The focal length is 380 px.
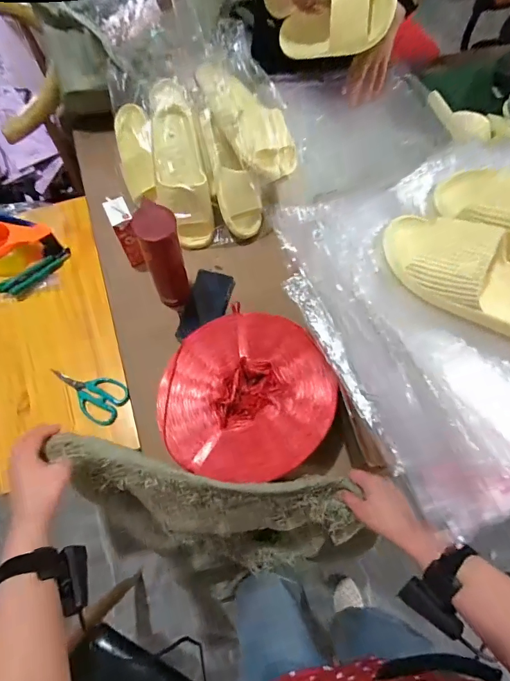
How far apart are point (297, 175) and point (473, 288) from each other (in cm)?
58.9

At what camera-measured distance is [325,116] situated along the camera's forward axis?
99.4cm

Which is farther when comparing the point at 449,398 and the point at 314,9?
the point at 314,9

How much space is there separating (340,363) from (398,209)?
214 millimetres

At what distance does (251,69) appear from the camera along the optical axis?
0.853 m

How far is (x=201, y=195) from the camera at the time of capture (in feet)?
2.517

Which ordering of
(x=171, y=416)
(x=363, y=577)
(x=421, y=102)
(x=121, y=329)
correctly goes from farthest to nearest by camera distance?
(x=363, y=577), (x=421, y=102), (x=121, y=329), (x=171, y=416)

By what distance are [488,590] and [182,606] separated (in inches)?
41.52

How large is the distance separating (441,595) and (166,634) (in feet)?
3.439

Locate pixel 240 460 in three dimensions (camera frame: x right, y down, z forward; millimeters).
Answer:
(-22, 181, 563)

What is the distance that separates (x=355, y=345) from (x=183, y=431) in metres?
0.280

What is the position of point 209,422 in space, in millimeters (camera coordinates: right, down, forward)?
(-69, 127, 576)

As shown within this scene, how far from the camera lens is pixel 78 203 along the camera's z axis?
0.881 m

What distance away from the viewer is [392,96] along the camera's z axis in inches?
37.91

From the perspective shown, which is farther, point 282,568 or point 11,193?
point 11,193

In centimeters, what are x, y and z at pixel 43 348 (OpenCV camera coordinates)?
(-42.9, 1.9, 76.7)

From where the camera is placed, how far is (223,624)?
1.132m

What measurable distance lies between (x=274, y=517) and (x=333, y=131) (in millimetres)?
896

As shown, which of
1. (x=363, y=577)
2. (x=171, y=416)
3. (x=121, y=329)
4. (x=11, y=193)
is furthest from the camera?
(x=363, y=577)

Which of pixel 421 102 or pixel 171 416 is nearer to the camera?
pixel 171 416

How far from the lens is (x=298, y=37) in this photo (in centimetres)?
92.2

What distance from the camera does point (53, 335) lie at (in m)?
0.782

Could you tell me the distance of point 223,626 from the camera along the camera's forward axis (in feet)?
3.702
